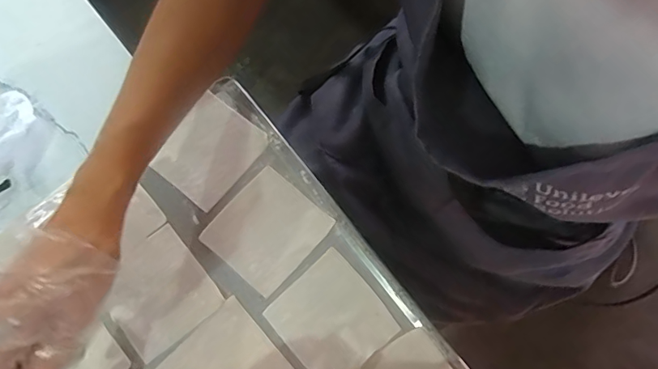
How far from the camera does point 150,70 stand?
1.006 feet

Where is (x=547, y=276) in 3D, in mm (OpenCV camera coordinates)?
(206, 87, 438)

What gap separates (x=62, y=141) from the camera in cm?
41.2

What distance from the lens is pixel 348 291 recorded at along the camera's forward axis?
1.201ft

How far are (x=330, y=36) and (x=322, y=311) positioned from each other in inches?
43.41

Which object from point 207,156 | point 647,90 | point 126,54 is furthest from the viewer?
point 126,54

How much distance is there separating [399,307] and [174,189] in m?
0.208

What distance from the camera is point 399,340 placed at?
1.156 ft

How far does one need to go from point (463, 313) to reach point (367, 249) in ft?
0.601

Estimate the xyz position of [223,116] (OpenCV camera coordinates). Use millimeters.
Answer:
(-92, -60, 405)

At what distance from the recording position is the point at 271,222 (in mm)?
382

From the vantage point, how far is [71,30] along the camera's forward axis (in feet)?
1.457

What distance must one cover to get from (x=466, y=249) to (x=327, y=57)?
1.020 meters

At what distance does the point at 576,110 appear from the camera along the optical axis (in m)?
0.250

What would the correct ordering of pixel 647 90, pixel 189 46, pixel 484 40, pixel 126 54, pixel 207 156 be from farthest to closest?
1. pixel 126 54
2. pixel 207 156
3. pixel 189 46
4. pixel 484 40
5. pixel 647 90

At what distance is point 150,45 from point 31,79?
0.633ft

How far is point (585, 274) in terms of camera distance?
448 mm

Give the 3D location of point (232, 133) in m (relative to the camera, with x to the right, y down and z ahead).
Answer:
(-0.083, -0.044, 0.400)

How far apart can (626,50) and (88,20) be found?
44.5cm

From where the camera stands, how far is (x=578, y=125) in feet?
0.827

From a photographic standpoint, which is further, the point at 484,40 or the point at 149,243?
the point at 149,243

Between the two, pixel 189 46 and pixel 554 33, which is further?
pixel 189 46
